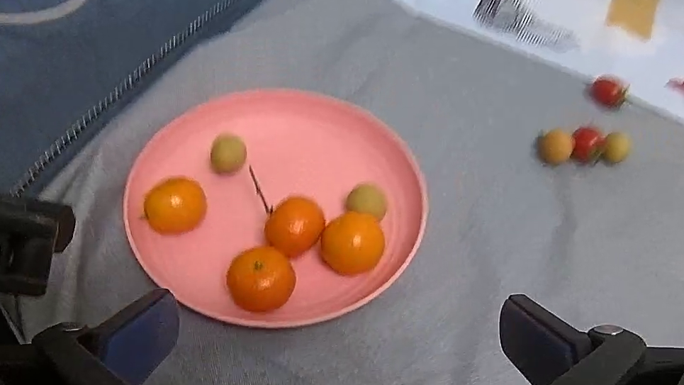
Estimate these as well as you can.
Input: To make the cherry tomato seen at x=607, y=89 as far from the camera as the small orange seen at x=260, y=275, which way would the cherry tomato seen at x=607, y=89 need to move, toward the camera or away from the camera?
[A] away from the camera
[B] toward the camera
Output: [B] toward the camera
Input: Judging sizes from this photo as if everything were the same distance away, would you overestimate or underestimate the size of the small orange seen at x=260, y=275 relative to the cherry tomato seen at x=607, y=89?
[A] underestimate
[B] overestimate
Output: [B] overestimate
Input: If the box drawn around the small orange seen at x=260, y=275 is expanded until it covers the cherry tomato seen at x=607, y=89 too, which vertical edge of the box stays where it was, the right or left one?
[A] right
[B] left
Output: [B] left
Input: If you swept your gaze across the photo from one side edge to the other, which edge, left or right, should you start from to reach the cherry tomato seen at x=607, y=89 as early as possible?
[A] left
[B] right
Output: [B] right
